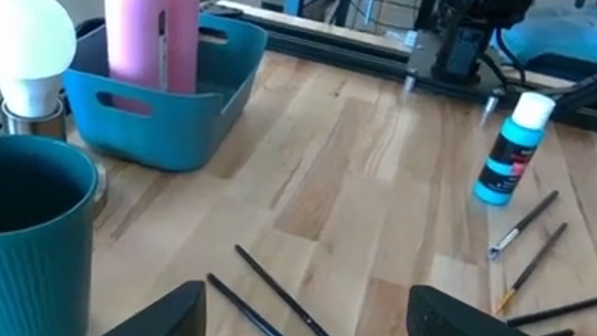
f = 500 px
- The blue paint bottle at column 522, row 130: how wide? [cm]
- About 3.2 centimetres, judging by the image.
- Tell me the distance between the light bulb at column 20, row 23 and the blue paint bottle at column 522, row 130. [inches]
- Approximately 15.0 inches.
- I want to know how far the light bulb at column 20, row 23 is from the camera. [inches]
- About 11.0 inches.
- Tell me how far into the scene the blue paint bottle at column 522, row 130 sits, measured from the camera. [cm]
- Around 41.2 centimetres.
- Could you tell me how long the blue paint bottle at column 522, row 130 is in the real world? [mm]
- Around 101 millimetres long.
